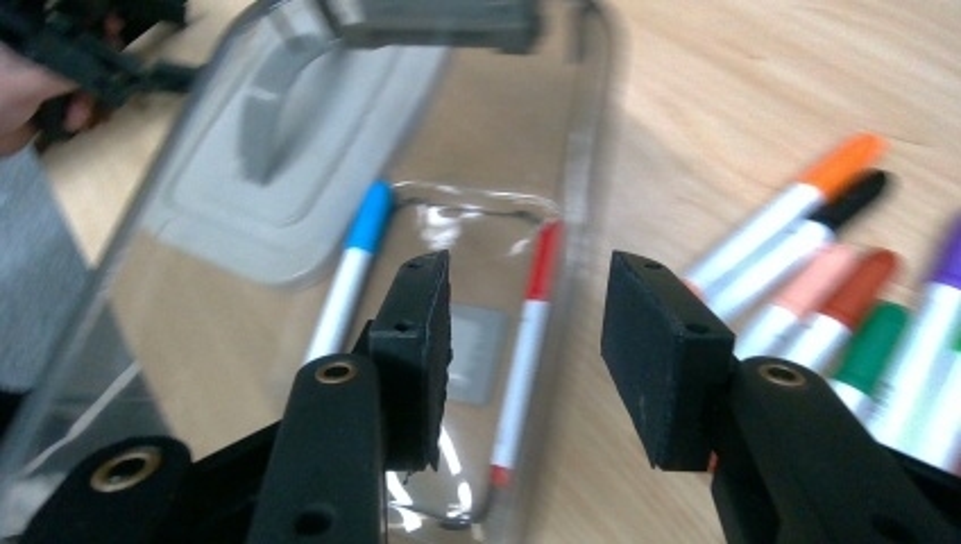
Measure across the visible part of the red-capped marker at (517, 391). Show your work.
True size ≈ 13.7 cm
Opposite edges: (497, 486), (555, 223)
Size in the image = sqrt((555 - 497)^2 + (486 - 223)^2) = 269 px
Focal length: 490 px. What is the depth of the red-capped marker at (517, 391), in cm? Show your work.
Distance = focal length * true size / size in the image = 490 * 13.7 / 269 = 25.0 cm
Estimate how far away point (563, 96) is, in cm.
31.8
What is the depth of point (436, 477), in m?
0.24
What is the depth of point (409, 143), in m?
0.33
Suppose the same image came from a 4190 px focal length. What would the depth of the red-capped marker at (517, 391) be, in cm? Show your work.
Distance = focal length * true size / size in the image = 4190 * 13.7 / 269 = 213.4 cm
